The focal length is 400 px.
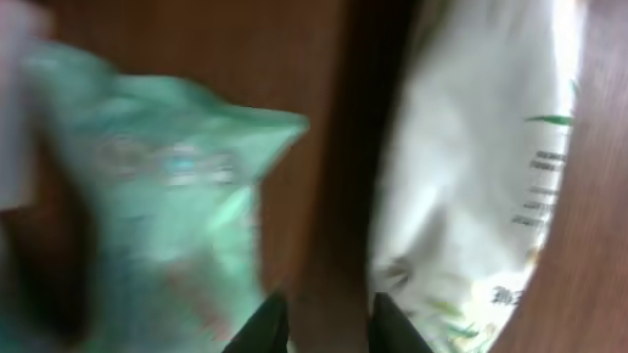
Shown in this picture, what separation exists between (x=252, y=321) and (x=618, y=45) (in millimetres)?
190

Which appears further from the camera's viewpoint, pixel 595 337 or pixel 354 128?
pixel 595 337

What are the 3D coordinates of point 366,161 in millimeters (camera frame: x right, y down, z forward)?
(22, -6, 165)

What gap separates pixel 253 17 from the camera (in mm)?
148

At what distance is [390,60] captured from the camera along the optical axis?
15.7cm

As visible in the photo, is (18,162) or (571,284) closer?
(18,162)

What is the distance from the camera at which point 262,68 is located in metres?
0.152

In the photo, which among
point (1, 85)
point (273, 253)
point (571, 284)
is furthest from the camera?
point (571, 284)

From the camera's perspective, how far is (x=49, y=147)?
0.149 meters

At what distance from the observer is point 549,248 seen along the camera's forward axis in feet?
0.606

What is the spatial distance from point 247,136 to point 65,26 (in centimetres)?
7.5

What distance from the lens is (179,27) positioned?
14.6 centimetres

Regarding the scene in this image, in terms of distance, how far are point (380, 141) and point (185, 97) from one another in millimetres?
78

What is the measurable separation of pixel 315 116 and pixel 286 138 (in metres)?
0.015

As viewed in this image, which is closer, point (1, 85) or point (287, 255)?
point (1, 85)

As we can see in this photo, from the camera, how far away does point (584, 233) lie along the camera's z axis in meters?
0.185

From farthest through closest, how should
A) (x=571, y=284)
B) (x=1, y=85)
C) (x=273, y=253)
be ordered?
(x=571, y=284)
(x=273, y=253)
(x=1, y=85)

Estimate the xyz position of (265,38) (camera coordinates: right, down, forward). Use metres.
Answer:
(-0.018, -0.053, 0.150)

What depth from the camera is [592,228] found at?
7.29 inches

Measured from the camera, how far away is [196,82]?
0.151 m

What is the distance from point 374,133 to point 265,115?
45 millimetres

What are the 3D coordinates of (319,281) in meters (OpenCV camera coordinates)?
(0.003, 0.046, 0.175)
